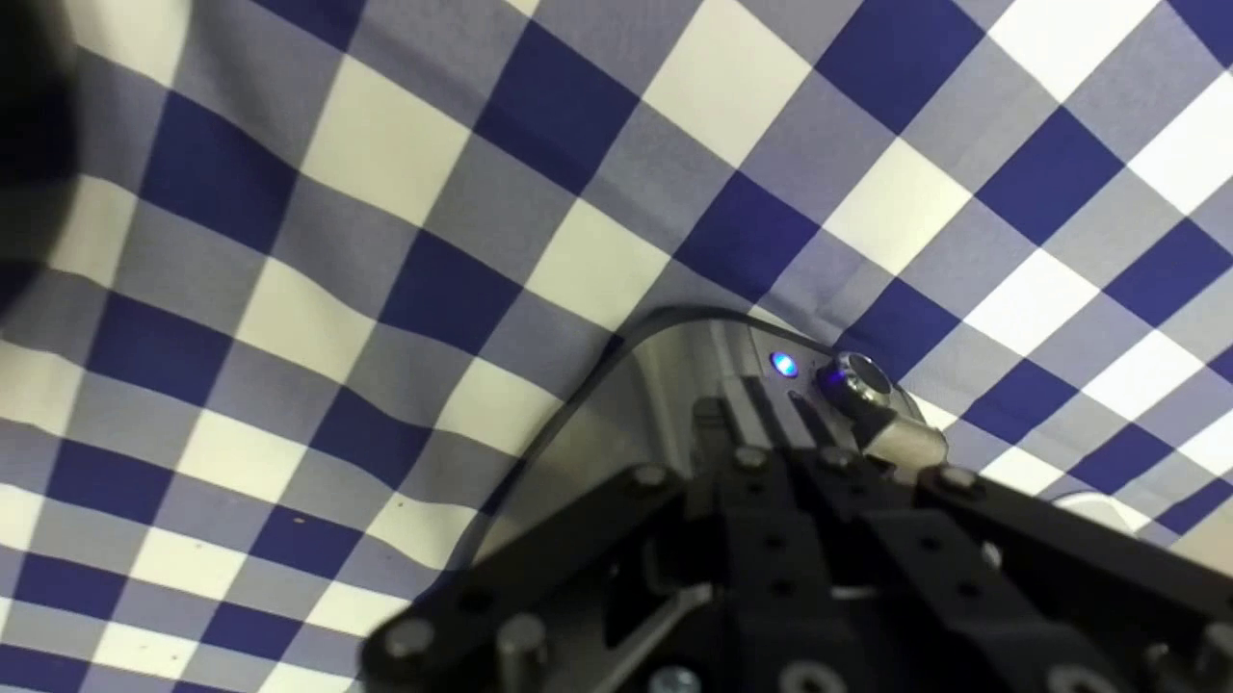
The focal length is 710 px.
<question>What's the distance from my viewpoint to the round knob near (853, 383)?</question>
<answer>That's 25.0 cm.</answer>
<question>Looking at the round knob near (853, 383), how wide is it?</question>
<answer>Close to 2.2 cm.</answer>
